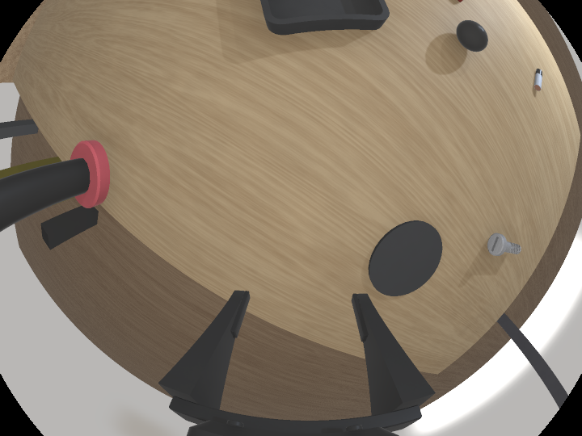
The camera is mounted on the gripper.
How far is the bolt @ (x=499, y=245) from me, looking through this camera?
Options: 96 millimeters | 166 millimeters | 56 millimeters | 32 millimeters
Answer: 166 millimeters
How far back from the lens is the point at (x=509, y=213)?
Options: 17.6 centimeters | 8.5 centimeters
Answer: 17.6 centimeters
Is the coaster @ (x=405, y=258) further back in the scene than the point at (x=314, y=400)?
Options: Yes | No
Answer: No
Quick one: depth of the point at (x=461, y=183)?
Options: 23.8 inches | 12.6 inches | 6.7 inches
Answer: 6.7 inches
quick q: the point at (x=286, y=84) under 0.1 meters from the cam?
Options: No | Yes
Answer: No
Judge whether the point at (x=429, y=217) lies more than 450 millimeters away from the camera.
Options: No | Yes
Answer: No
